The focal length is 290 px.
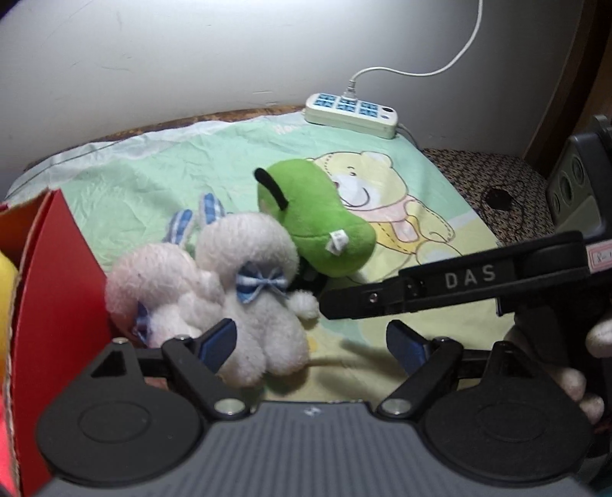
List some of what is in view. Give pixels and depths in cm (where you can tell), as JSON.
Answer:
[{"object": "white power strip", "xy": [352, 114], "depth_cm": 46.0}, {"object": "bear-print sheet", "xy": [152, 190], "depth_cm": 30.8}, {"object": "red box", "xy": [57, 287]}, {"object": "green plush", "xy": [317, 221], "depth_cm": 21.8}, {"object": "white plush rabbit", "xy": [252, 301], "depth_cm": 18.3}]

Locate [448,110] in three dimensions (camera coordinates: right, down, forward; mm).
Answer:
(392, -427, 700)

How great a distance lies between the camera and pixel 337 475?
0.040m

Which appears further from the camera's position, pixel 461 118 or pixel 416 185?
pixel 461 118

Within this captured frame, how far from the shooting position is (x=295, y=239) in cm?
22.6

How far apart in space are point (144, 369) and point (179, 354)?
1.8 centimetres

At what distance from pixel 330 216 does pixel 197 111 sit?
0.440 meters

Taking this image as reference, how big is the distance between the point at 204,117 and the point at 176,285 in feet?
1.444

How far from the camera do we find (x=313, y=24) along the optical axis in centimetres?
42.1

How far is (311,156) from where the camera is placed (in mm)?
404

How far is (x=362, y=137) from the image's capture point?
0.458 metres

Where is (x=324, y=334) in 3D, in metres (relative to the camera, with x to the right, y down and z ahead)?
(0.007, 0.065, 0.227)

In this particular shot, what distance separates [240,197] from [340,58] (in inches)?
16.40

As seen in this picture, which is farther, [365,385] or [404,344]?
[365,385]

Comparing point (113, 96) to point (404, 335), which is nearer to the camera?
point (404, 335)

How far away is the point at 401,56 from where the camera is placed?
1.740 feet

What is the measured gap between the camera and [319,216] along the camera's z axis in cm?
22.0

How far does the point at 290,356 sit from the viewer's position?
18.5 cm
